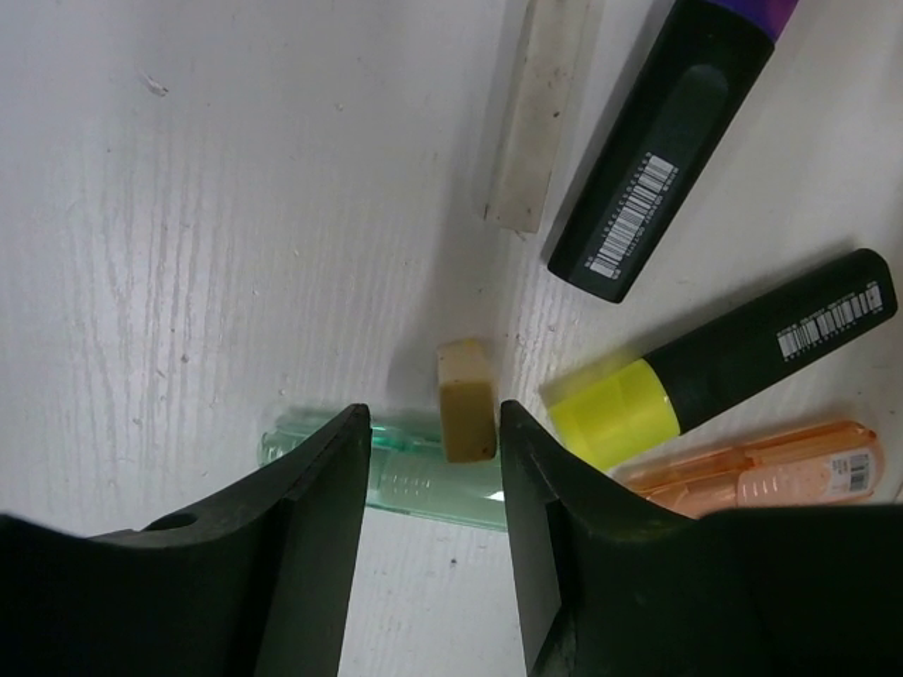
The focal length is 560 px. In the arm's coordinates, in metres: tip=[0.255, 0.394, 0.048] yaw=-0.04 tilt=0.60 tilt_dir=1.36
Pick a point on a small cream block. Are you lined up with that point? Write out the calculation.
Small cream block: pixel (466, 374)
Going straight down, the gripper lands at: (434, 414)
Offset right in the image ≈ 0.007 m
Offset up in the image ≈ 0.013 m
Image right, in the arm's axes = (cos(yaw), sin(yaw)) = (cos(-0.04), sin(-0.04)) = (0.999, -0.040)
Image up, in the arm's axes = (-sin(yaw), cos(yaw)) = (0.040, 0.999)
Move = offset right · image right + offset up · image up = 0.007 · (0.999, -0.040) + 0.013 · (0.040, 0.999) = (0.008, 0.013) m
Target = tip + move = (0.255, 0.394) + (0.008, 0.013) = (0.263, 0.407) m
Length of the move = √(0.008² + 0.013²) = 0.015 m
Lined up (within 0.02 m)? 0.015 < 0.02, so yes
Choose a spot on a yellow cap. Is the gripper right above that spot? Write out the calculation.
Yellow cap: pixel (618, 416)
Going straight down, the gripper lands at: (434, 414)
Offset right in the image ≈ 0.053 m
Offset up in the image ≈ -0.006 m
Image right, in the arm's axes = (cos(yaw), sin(yaw)) = (cos(-0.04), sin(-0.04)) = (0.999, -0.040)
Image up, in the arm's axes = (-sin(yaw), cos(yaw)) = (0.040, 0.999)
Move = offset right · image right + offset up · image up = 0.053 · (0.999, -0.040) + (-0.006) · (0.040, 0.999) = (0.053, -0.008) m
Target = tip + move = (0.255, 0.394) + (0.053, -0.008) = (0.308, 0.386) m
Length of the move = √(0.053² + (-0.008)²) = 0.054 m
Lined up (within 0.02 m)? 0.054 ≥ 0.02, so no
